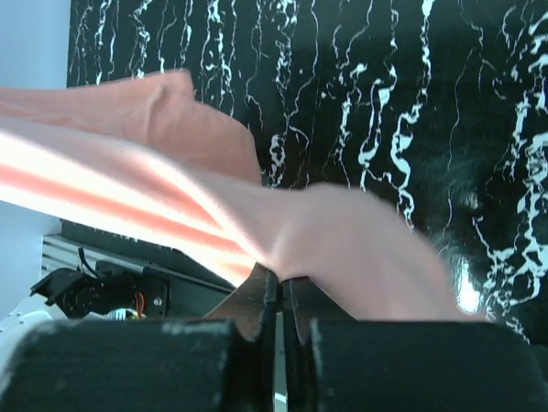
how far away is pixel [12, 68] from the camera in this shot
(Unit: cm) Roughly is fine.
73cm.
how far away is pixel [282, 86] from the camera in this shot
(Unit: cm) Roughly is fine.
50cm.
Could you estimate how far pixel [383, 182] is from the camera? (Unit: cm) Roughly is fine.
43cm.
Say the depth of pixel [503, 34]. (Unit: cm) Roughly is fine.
37cm.
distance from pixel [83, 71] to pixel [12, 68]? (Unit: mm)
134mm.
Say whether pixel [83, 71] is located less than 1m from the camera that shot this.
Yep.
